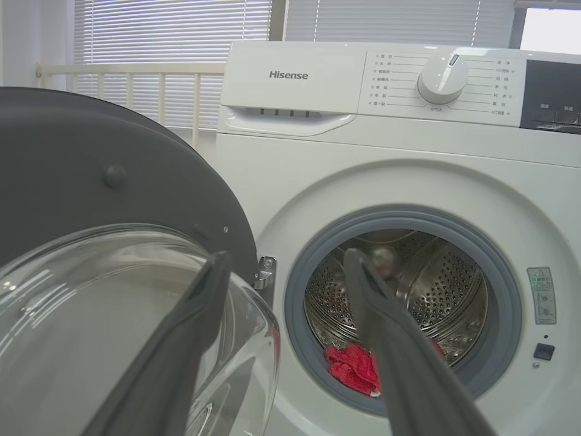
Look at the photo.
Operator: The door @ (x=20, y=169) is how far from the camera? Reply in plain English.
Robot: The distance between the lens and the door @ (x=20, y=169) is 147 mm.
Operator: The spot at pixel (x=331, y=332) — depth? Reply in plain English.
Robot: The scene depth at the spot at pixel (x=331, y=332) is 546 mm.
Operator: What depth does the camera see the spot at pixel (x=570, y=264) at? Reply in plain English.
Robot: Along the camera's viewing axis, the spot at pixel (x=570, y=264) is 363 mm out.
